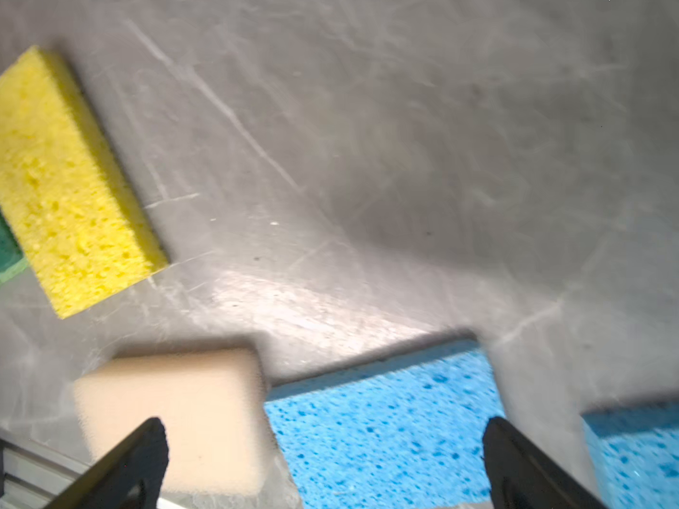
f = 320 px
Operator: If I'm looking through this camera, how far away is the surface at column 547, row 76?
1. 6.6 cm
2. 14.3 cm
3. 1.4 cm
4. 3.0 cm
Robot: 2.
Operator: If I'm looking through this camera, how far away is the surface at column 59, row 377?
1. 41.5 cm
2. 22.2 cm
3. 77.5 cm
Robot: 2.
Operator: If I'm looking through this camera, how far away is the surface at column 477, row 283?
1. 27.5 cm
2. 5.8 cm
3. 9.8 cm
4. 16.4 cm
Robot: 4.
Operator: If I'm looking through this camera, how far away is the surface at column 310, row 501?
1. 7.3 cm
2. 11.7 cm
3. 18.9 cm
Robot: 3.
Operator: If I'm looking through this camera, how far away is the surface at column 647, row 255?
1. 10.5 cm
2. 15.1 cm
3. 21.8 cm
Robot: 2.
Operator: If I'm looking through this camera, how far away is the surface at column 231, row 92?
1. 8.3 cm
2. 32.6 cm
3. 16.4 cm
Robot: 3.
